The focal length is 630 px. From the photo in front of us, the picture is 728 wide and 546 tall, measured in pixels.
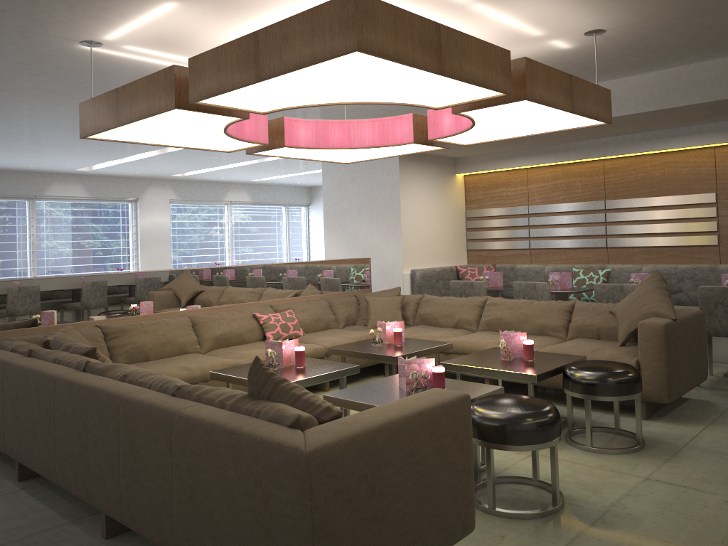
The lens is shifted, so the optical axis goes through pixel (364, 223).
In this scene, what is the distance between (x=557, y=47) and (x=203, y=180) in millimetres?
9350

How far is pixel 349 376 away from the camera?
553 cm

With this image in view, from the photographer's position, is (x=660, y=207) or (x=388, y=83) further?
(x=660, y=207)

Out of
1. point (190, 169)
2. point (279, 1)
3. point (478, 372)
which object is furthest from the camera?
point (190, 169)

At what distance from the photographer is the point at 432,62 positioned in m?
2.68

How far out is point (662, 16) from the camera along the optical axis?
3.87 m

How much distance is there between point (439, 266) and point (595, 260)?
171cm

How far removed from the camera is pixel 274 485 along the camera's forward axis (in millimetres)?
1767

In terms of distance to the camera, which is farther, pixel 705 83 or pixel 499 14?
pixel 705 83

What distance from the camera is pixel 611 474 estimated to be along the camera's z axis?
3077mm

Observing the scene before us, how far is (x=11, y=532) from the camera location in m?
2.66

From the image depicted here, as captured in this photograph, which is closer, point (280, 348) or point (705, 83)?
point (280, 348)

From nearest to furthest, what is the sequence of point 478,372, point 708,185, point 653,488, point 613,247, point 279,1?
point 653,488 < point 279,1 < point 478,372 < point 708,185 < point 613,247

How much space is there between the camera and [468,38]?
2899 mm

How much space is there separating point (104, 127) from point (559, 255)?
16.8 ft

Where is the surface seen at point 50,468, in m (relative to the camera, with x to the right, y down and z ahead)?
(-1.42, 1.11, 2.85)

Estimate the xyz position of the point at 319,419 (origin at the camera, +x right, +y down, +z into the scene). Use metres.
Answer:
(-0.14, 0.64, 2.04)

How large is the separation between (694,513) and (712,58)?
3582 millimetres

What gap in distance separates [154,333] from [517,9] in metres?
3.22

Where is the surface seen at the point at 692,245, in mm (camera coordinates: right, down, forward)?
(3218, 217, 6164)

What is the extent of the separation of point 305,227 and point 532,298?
955 centimetres

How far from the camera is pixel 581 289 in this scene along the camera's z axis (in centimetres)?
597

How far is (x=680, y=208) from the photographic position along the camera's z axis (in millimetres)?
6238
